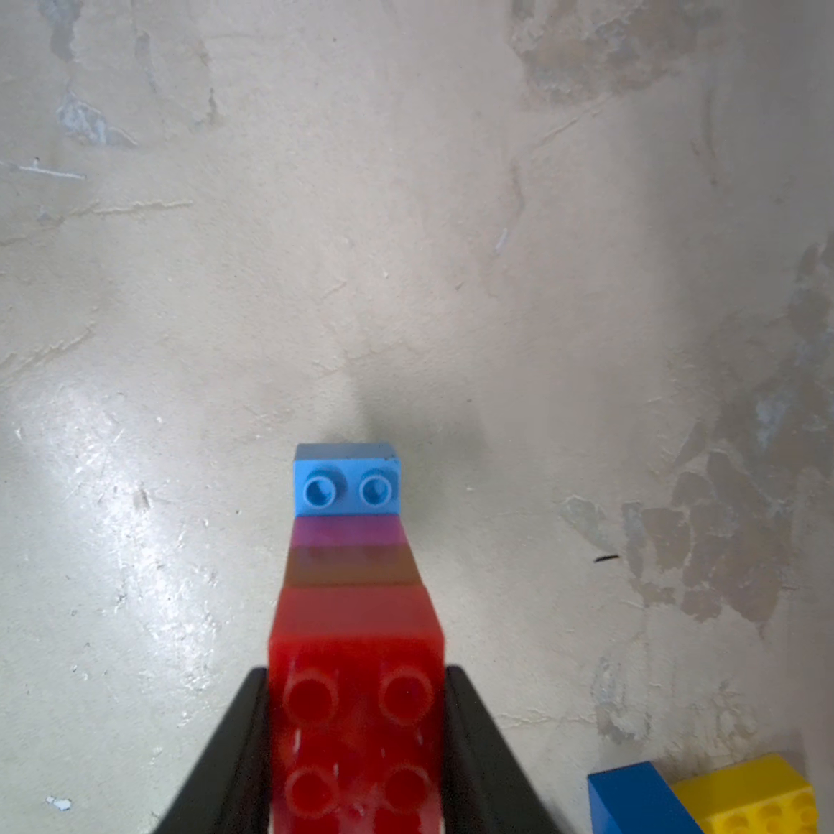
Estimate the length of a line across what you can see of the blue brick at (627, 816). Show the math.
Real size: about 4.0 cm
Opposite edges: (592, 820), (686, 810)
Size in pixels = sqrt((686 - 592)^2 + (820 - 810)^2) = 95 px
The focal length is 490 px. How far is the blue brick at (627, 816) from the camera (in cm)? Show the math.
Depth = focal length * real size / size in pixels = 490 * 4.0 / 95 = 20.6 cm
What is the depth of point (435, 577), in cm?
21.5
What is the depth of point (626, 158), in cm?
19.5
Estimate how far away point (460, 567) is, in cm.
21.5
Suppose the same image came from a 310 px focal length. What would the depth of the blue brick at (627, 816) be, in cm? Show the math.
Depth = focal length * real size / size in pixels = 310 * 4.0 / 95 = 13.1 cm
